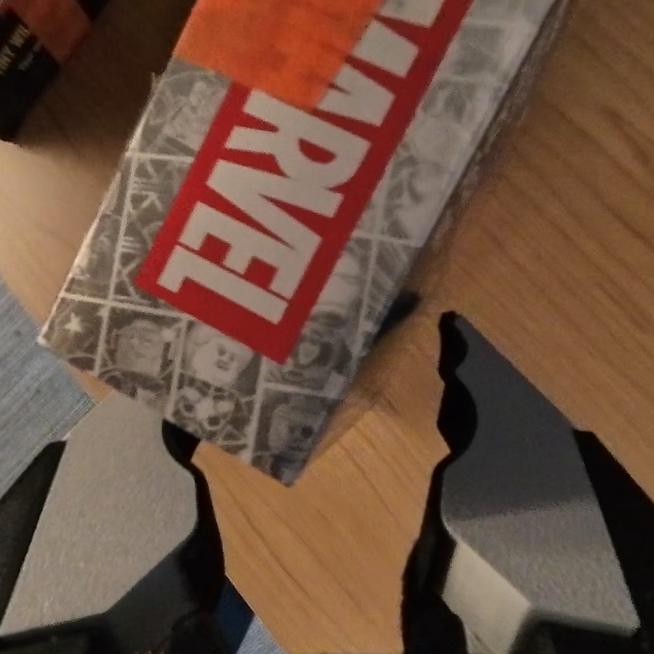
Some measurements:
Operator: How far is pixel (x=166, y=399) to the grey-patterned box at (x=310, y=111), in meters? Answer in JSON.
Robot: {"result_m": 0.045}
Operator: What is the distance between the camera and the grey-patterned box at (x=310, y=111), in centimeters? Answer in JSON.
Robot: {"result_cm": 6.8}
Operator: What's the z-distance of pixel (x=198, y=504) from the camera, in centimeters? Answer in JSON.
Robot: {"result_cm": 7.5}
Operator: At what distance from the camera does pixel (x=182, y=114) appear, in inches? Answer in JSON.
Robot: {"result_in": 2.8}
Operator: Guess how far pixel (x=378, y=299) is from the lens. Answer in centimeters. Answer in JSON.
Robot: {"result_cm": 6.5}
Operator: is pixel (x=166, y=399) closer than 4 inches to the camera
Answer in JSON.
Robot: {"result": true}
